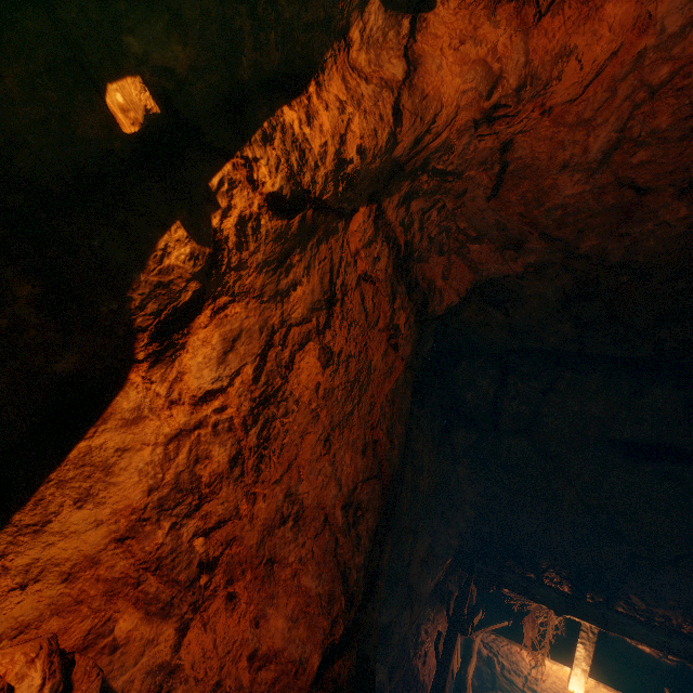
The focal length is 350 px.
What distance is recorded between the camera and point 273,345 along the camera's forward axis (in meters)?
2.46

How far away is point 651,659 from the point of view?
6.63 metres

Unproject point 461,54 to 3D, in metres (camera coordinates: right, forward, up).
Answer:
(0.86, 2.58, 2.17)

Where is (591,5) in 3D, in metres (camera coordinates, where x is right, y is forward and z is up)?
(1.68, 2.37, 2.33)

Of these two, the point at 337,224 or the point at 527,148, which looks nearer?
the point at 337,224

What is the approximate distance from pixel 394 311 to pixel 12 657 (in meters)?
3.25

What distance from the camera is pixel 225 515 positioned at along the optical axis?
2.18 m

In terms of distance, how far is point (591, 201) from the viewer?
3283 millimetres

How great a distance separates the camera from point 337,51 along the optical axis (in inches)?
89.7

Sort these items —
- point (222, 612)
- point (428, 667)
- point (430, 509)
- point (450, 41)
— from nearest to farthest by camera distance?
point (222, 612) → point (450, 41) → point (430, 509) → point (428, 667)

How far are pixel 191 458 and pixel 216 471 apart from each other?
197 mm

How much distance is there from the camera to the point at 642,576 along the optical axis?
597cm

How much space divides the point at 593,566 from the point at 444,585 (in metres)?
2.74

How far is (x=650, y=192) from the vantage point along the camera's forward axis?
3049mm

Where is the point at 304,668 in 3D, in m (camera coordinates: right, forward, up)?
(-0.27, 2.22, -2.06)

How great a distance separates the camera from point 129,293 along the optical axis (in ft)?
5.16

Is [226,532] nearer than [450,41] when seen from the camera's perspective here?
Yes

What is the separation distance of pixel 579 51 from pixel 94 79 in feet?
10.2

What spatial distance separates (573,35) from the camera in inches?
96.3

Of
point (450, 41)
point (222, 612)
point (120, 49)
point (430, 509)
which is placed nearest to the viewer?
point (120, 49)

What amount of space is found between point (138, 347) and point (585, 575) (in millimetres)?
8479

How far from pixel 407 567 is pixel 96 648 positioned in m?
4.97
